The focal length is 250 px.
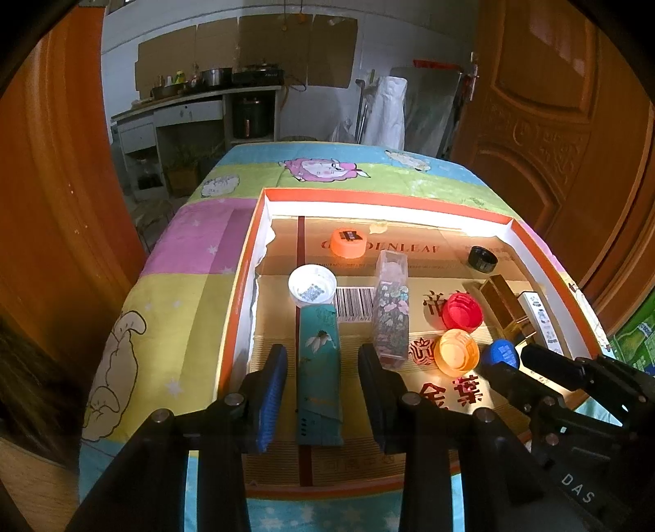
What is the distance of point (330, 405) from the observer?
0.371ft

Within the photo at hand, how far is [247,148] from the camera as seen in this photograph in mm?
424

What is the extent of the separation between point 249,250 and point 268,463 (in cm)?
13.2

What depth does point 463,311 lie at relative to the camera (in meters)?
0.164

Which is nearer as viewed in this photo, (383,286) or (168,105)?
(383,286)

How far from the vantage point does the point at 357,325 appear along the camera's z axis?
15.8 centimetres

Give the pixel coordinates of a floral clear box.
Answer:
[392,311]

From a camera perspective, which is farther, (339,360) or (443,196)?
(443,196)

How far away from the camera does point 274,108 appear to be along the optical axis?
4.186 ft

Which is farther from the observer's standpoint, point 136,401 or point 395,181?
point 395,181

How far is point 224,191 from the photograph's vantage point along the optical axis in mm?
281

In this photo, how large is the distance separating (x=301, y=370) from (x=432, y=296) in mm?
113

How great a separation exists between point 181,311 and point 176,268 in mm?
47

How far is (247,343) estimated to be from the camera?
14.2cm

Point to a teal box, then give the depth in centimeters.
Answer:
(319, 368), 12.5 centimeters

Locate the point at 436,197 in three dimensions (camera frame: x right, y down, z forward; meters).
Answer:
(0.163, -0.129, 0.324)

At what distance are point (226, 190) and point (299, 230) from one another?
0.442 ft

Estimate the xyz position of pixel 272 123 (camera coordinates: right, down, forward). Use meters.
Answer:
(-0.341, -1.053, 1.361)

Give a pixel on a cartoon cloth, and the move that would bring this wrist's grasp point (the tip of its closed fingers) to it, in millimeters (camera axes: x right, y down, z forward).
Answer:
(197, 254), offset (-109, -62, 64)

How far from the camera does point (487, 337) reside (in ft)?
0.519
